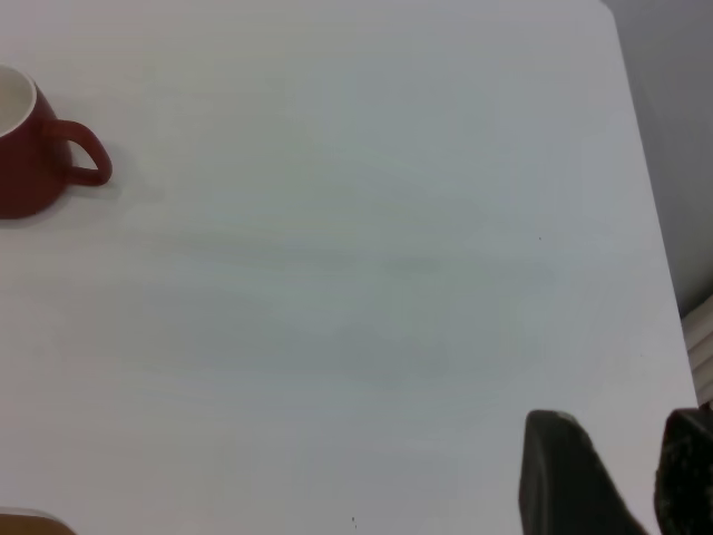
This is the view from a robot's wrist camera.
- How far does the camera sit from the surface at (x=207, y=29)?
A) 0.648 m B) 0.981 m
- A
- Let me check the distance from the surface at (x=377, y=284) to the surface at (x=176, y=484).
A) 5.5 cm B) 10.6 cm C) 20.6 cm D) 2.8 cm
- C
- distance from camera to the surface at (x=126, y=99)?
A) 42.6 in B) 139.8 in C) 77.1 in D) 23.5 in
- D
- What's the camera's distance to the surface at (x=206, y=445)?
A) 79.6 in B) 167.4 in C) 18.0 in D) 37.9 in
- C
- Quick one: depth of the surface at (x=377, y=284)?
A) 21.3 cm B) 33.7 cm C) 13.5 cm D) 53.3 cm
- D
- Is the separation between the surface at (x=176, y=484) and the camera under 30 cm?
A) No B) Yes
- A
